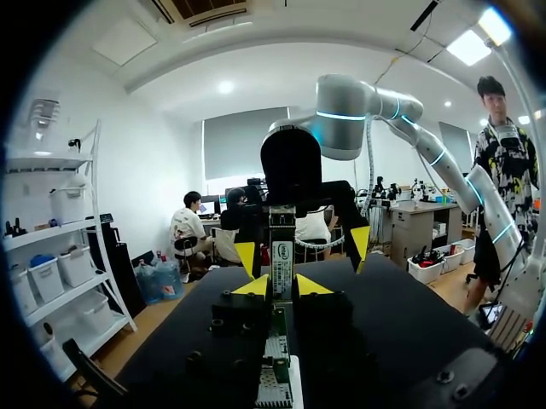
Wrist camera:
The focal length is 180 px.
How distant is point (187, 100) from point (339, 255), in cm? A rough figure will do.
331 cm
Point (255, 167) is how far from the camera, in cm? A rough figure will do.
303 cm
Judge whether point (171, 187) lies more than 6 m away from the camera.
no
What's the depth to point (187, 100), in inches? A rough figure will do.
81 in
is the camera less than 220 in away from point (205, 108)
yes
